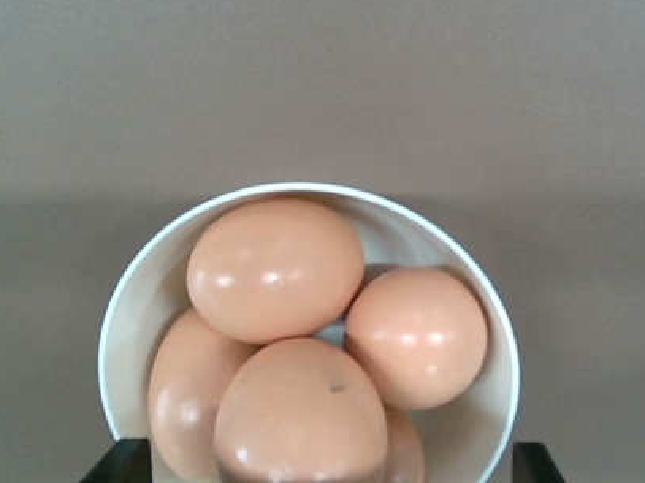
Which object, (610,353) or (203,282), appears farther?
(610,353)

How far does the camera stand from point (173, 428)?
0.583ft

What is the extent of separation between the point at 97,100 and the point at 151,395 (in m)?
0.096

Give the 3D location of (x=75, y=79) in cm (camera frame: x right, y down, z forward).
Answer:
(-7.9, -5.2, 20.4)

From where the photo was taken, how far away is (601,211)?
0.647 feet

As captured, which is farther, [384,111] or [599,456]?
[599,456]

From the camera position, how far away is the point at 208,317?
177mm

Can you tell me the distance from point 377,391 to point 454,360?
0.024 meters

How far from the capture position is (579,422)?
0.218 metres

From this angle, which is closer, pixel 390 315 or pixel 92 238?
pixel 390 315

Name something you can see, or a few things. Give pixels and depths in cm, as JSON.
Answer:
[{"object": "round white bowl", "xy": [492, 396], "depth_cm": 18.9}]

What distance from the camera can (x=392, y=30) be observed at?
189 mm

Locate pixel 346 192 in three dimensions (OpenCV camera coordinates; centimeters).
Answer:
(0.7, -1.4, 17.5)

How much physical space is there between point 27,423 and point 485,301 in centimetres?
17.8

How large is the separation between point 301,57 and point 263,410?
108mm

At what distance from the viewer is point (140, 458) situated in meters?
0.149

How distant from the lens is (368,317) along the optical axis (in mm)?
177

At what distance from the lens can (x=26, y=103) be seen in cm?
20.8
